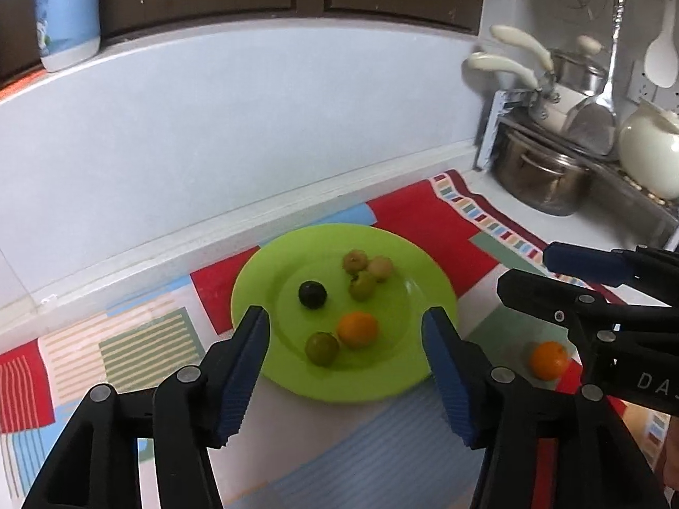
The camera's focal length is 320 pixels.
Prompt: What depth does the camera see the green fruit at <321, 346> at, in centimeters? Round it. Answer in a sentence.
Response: The distance between the lens and the green fruit at <321, 346> is 25 cm.

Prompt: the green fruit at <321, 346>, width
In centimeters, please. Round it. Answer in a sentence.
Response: The green fruit at <321, 346> is approximately 3 cm in width.

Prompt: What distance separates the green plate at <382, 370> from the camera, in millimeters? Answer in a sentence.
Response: The estimated depth of the green plate at <382, 370> from the camera is 252 mm.

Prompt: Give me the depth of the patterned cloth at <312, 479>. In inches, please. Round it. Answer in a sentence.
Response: The depth of the patterned cloth at <312, 479> is 7 in.

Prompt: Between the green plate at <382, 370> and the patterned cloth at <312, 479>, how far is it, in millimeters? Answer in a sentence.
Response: Measured in 3D, the distance from the patterned cloth at <312, 479> to the green plate at <382, 370> is 109 mm.

